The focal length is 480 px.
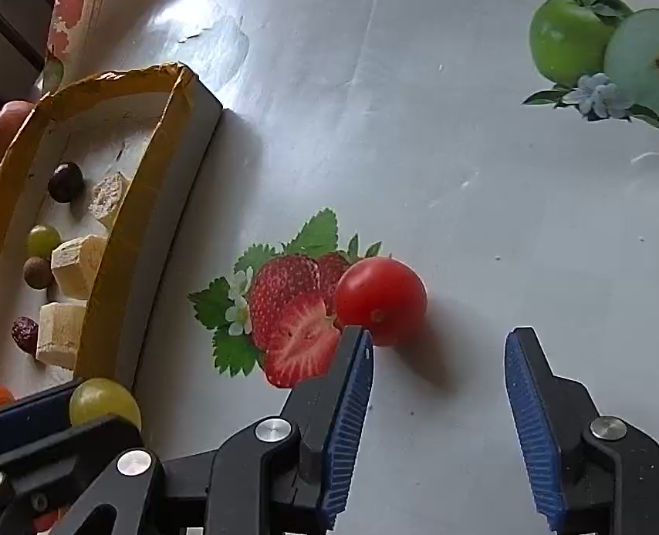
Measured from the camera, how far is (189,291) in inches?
8.73

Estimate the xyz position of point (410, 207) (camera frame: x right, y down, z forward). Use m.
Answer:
(0.032, -0.023, 0.183)

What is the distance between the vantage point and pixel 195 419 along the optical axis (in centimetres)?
19.5

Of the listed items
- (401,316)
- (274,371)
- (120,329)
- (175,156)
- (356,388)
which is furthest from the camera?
(175,156)

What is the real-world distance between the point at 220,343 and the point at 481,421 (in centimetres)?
11.4

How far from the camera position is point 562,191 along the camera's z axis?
0.508 ft

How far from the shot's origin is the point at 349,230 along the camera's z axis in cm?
19.2

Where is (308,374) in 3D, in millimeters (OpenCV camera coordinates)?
(-9, 40, 178)

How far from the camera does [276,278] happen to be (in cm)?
20.1

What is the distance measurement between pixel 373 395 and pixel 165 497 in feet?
0.327

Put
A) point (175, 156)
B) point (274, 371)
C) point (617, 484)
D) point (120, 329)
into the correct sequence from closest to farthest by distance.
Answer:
point (617, 484), point (274, 371), point (120, 329), point (175, 156)

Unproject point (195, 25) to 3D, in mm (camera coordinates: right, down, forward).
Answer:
(-101, -163, 293)

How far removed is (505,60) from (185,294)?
18.1cm

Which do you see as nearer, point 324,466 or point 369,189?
point 324,466

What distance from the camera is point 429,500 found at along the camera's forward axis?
0.139 metres

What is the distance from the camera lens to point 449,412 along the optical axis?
0.147 metres

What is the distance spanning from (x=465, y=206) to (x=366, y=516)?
4.65 inches

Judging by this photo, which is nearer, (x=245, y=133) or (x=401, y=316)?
(x=401, y=316)

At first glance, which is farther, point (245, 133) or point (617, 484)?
point (245, 133)

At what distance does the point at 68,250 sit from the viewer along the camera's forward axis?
22.8 centimetres

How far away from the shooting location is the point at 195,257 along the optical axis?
228mm

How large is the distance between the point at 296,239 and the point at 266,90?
9.3 centimetres

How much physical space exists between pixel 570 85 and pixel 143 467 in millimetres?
190
